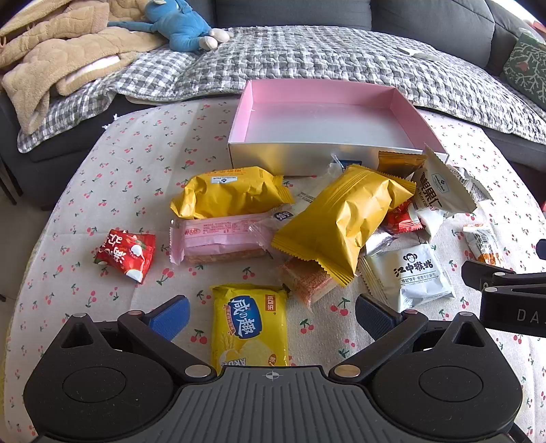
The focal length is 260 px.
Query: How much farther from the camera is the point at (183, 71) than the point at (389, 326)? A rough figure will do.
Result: approximately 38 cm
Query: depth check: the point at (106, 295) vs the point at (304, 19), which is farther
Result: the point at (304, 19)
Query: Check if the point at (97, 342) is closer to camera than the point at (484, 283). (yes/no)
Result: yes
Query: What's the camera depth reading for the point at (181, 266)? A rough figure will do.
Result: approximately 22 cm
